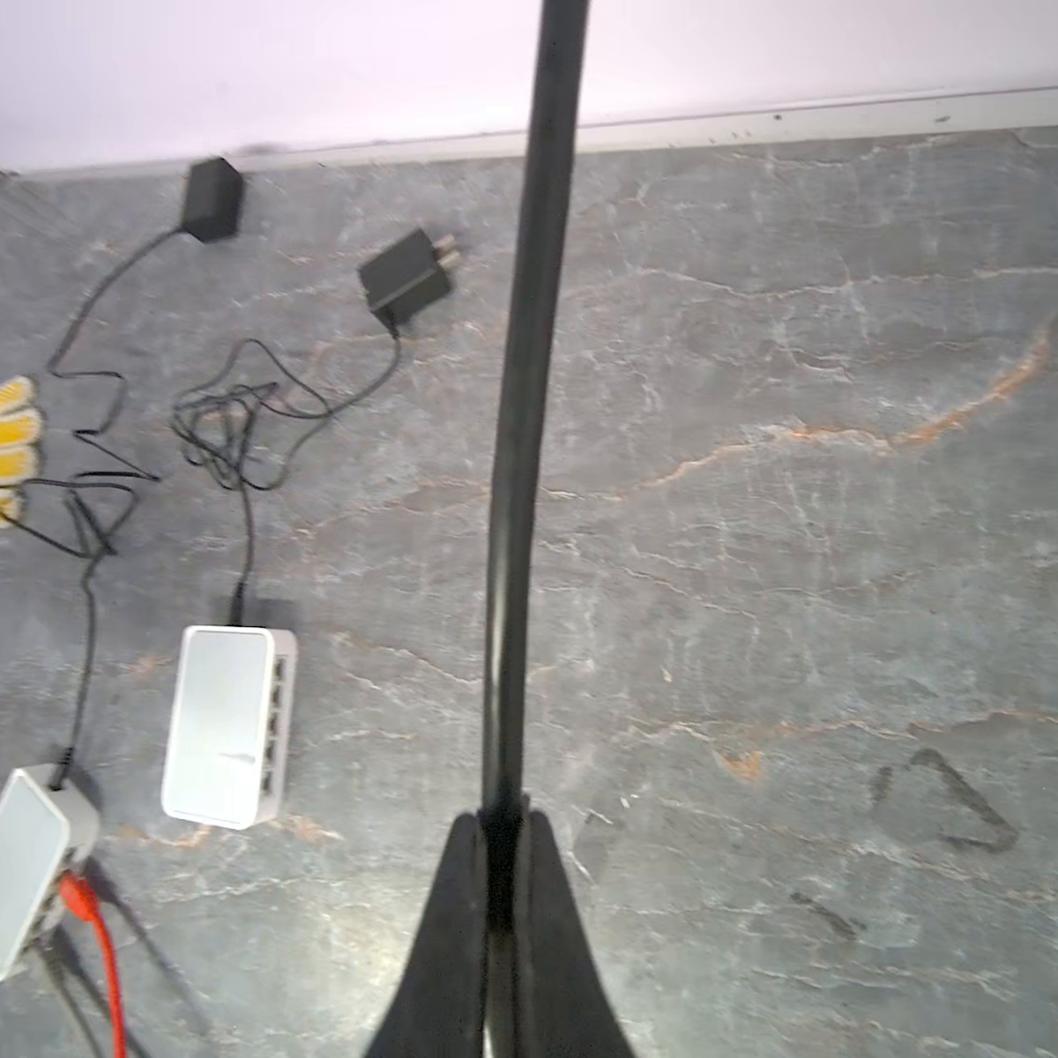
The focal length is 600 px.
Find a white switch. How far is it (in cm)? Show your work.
Position in the image: (226, 723)
Edges: (170, 718), (290, 733)
Size in pixels = √((290 − 170)² + (733 − 718)²) = 121 px
True size ≈ 7.6 cm
Depth = focal length × true size ÷ size in pixels = 600 × 7.6 ÷ 121 = 37.7 cm
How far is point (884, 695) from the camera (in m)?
0.258
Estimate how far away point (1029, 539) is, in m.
0.252
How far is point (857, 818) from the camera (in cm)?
25.3
